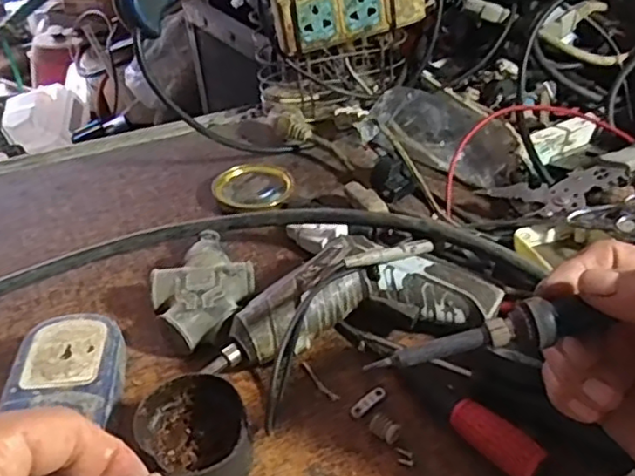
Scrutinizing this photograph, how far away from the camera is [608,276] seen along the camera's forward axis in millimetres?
263

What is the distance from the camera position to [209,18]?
1043 millimetres

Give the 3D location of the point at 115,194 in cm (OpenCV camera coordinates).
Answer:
(-17.7, -3.8, 55.2)

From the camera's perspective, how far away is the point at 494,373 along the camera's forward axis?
0.370 meters

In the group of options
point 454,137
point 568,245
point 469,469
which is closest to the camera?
point 469,469

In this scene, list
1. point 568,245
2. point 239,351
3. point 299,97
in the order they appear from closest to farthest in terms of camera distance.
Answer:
1. point 239,351
2. point 568,245
3. point 299,97

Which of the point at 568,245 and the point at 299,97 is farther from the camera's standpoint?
the point at 299,97

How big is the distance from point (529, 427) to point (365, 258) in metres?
0.138

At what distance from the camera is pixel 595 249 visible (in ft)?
0.968

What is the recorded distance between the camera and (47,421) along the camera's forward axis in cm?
21.9

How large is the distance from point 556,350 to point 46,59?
2.242m

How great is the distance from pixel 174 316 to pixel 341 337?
0.110 metres

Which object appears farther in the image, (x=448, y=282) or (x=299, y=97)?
(x=299, y=97)

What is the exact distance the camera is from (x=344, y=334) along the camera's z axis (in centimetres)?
41.6

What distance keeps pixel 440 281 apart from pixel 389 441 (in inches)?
4.28

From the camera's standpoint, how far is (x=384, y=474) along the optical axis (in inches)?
13.43

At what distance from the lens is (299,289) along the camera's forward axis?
38.9 cm

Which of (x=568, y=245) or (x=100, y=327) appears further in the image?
(x=568, y=245)

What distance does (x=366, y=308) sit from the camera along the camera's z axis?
40.8 centimetres

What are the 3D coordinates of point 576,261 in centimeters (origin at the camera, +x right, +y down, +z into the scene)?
(12.2, 1.1, 29.1)

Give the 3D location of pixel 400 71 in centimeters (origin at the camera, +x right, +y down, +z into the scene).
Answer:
(8.6, -17.2, 64.4)

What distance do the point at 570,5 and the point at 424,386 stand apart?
42.6 cm

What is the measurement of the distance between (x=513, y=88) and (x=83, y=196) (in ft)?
1.280
